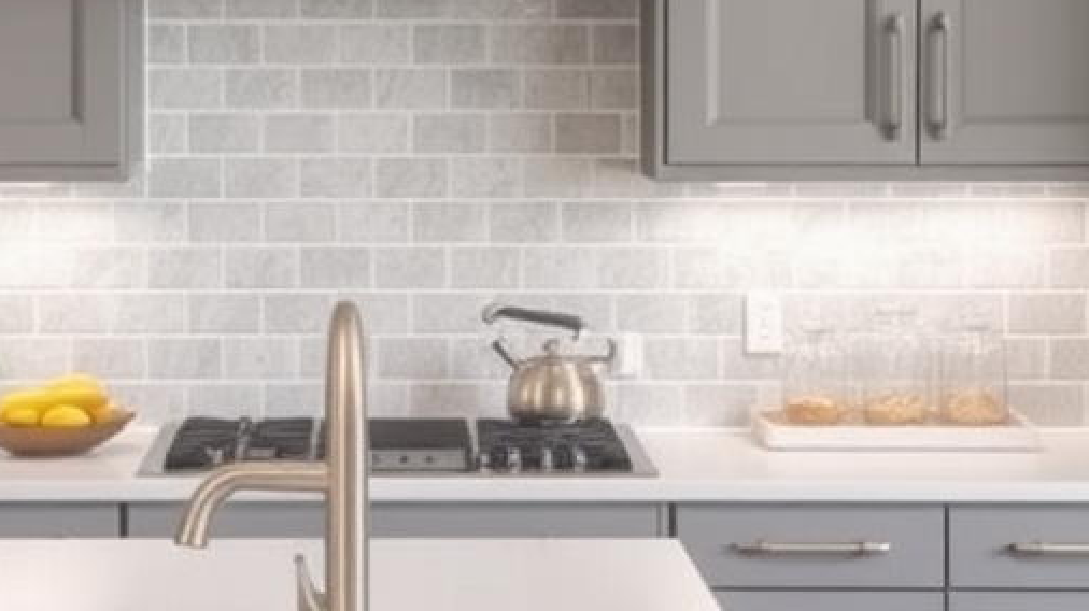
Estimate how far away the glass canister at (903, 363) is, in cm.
488.3
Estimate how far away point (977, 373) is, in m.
4.871
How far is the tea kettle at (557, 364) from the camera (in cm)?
466.8
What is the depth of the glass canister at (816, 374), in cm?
487.5
